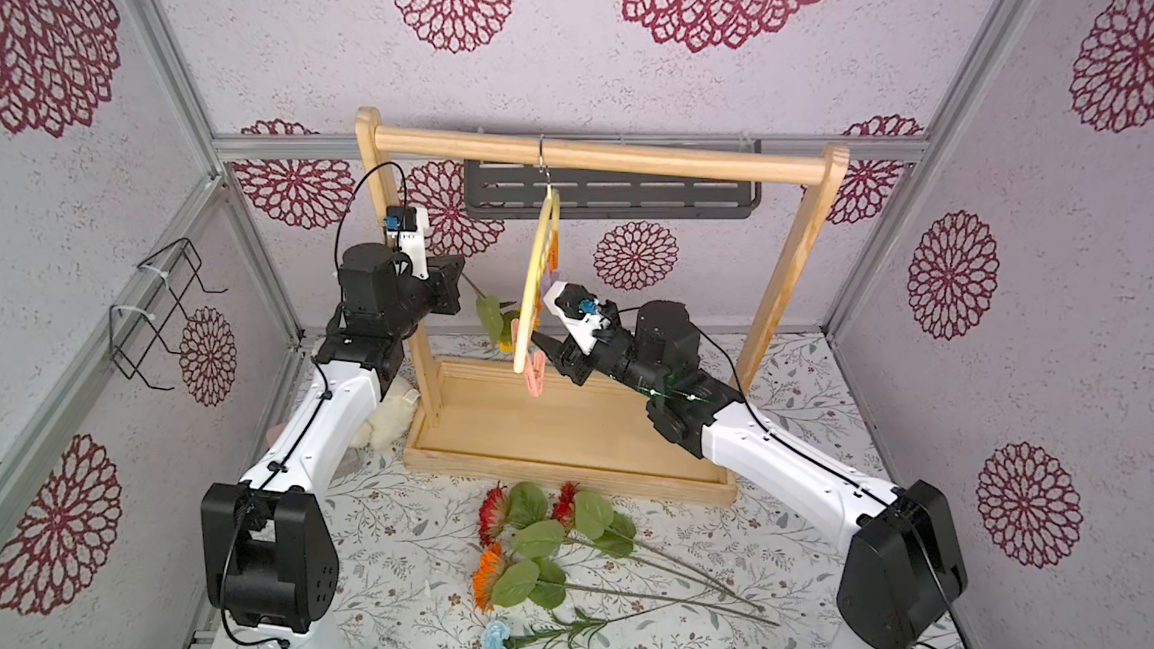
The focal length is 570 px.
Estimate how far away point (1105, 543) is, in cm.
68.6
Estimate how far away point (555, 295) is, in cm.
64.3
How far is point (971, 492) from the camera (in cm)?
89.4
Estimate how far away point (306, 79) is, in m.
0.880
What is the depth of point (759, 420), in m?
0.583
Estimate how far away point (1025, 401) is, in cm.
80.0
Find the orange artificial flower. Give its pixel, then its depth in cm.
(499, 581), 81.8 cm
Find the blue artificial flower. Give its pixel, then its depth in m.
(497, 644), 0.788 m
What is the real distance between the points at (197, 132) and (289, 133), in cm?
13.6
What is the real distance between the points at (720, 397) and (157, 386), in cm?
73.0
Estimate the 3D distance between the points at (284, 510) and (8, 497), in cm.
33.9
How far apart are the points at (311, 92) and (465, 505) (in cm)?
71.2
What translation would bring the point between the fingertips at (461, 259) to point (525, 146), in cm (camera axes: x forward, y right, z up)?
-19.9, 9.7, 8.2
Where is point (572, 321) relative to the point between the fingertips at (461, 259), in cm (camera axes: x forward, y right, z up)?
-18.3, 15.0, -11.1
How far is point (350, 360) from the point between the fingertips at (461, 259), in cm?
28.1
